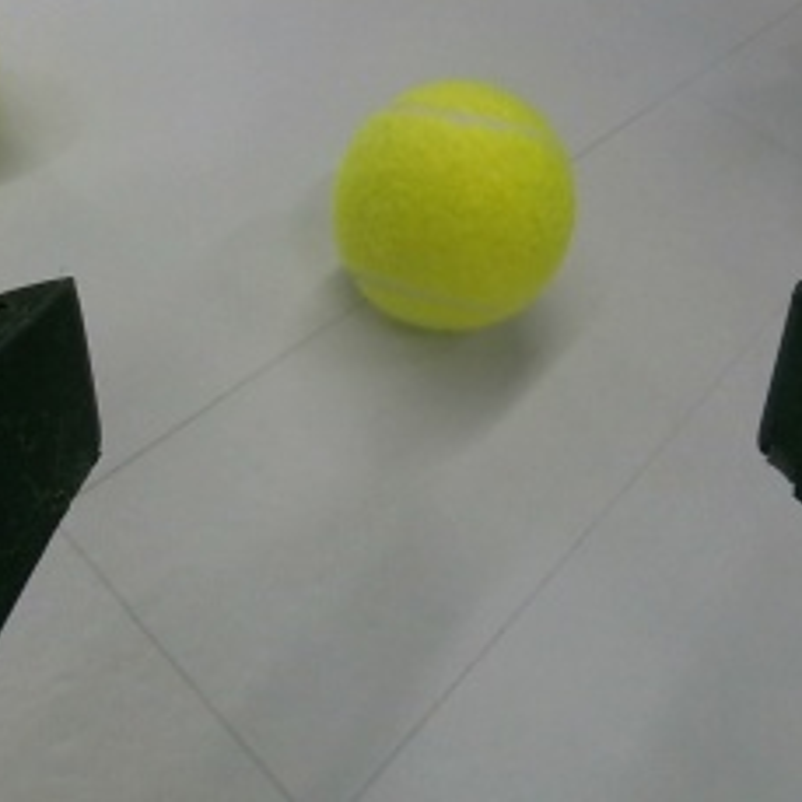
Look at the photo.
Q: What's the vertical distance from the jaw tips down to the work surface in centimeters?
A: The drop is 8.7 centimetres.
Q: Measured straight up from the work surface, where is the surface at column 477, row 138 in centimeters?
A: It's 6.0 centimetres up.
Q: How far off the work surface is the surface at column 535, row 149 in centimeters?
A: It's 5.6 centimetres up.
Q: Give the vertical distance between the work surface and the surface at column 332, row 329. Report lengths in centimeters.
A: It's 0.0 centimetres up.
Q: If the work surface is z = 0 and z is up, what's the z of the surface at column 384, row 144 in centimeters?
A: It's 5.4 centimetres up.
